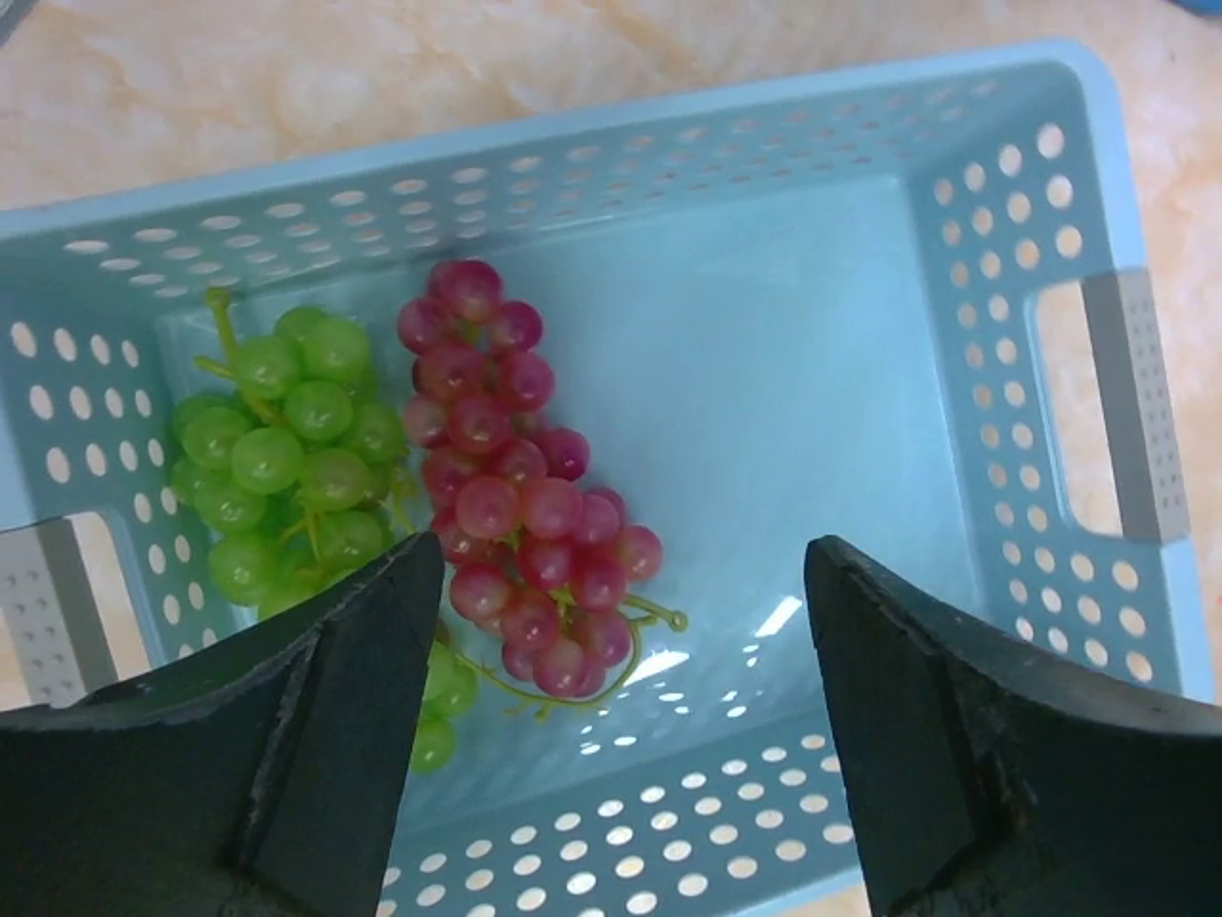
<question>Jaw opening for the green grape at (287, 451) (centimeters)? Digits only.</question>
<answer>1.8</answer>
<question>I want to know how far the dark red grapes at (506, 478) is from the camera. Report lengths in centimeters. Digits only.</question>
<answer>21.9</answer>
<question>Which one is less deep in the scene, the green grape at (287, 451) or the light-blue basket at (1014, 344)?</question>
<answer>green grape</answer>
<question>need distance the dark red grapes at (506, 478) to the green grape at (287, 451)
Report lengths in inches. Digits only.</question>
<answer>2.4</answer>
